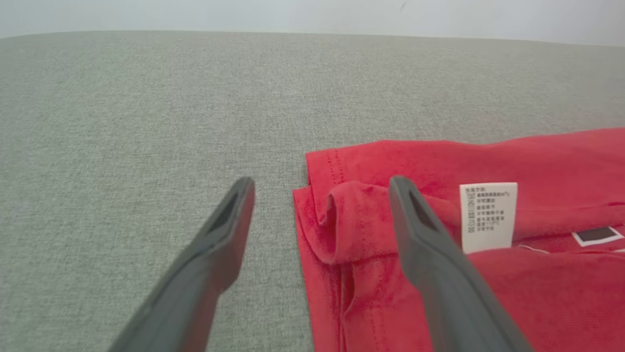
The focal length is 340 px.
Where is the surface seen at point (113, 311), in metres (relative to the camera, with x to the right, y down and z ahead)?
(-0.086, 0.059, 0.142)

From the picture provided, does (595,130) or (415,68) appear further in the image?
(415,68)

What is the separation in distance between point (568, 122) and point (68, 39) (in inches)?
19.34

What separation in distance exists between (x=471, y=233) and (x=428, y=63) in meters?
0.23

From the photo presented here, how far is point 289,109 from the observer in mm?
249

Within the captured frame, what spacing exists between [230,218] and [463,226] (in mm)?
118

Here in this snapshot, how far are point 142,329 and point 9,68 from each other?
1.187 ft

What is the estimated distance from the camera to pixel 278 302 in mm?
149

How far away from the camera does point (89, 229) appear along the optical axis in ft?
0.55

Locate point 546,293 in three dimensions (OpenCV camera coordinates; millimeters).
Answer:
(109, 55, 149)

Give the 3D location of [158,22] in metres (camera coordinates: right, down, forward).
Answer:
(-0.255, -0.254, 0.549)

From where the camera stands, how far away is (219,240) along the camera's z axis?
81mm

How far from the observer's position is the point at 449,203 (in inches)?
6.85

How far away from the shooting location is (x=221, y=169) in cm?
20.0

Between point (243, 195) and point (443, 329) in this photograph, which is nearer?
point (443, 329)

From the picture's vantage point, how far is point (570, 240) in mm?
178

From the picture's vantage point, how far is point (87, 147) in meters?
0.21

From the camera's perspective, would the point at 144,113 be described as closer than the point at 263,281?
No

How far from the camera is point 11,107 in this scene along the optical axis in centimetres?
24.3

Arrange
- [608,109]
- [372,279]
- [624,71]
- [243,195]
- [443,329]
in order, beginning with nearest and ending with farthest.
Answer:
[443,329] → [243,195] → [372,279] → [608,109] → [624,71]

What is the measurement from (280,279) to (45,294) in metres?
0.10

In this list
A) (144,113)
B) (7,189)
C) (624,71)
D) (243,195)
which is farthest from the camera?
(624,71)

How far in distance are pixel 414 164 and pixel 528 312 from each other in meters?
0.09
